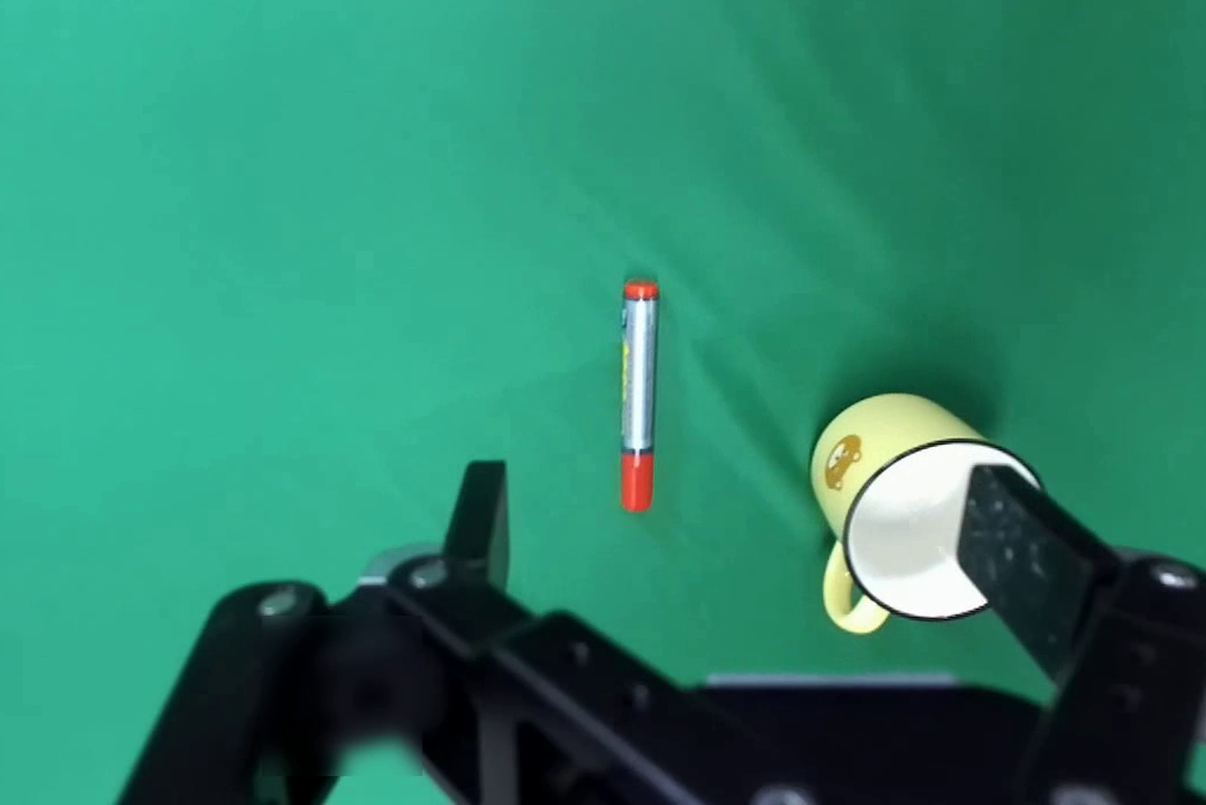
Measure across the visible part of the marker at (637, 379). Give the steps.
Physical size: about 13.0 cm
Opposite edges: (634, 511), (641, 280)
Size in the image = sqrt((641 - 634)^2 + (511 - 280)^2) = 231 px
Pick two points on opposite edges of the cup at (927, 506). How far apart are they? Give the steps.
Physical size: about 11.3 cm
Opposite edges: (917, 397), (939, 621)
Size in the image = sqrt((939 - 917)^2 + (621 - 397)^2) = 225 px
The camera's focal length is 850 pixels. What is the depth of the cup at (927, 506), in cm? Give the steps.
Depth = focal length * physical size / size in the image = 850 * 11.3 / 225 = 42.7 cm
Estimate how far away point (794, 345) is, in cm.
45.3
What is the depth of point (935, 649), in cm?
52.0
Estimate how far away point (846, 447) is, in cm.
43.2
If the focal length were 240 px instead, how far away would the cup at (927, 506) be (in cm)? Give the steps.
Depth = focal length * physical size / size in the image = 240 * 11.3 / 225 = 12.1 cm
